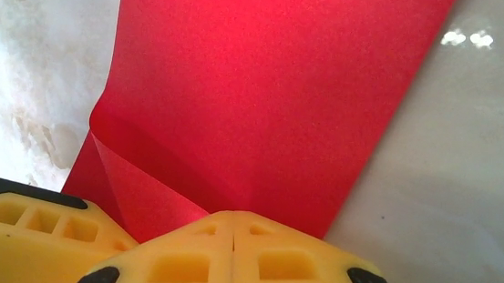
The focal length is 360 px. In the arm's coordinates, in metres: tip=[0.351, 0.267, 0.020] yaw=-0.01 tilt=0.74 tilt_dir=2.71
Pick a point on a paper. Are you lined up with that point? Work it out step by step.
Paper: at (288, 35)
Going straight down, the gripper lands at: (253, 217)
Gap right in the image ≈ 0.010 m
Gap up in the image ≈ 0.049 m
Image right, in the arm's axes = (cos(yaw), sin(yaw)) = (cos(-0.01), sin(-0.01)) = (1.000, -0.010)
Image up, in the arm's axes = (-sin(yaw), cos(yaw)) = (0.010, 1.000)
Move = gap right × image right + gap up × image up = 0.010 × (1.000, -0.010) + 0.049 × (0.010, 1.000) = (0.010, 0.049) m
Goal = tip + move = (0.351, 0.267) + (0.010, 0.049) = (0.361, 0.316) m
Length of the move = √(0.010² + 0.049²) = 0.050 m
Lined up (within 0.02 m)? 0.050 ≥ 0.02, so no
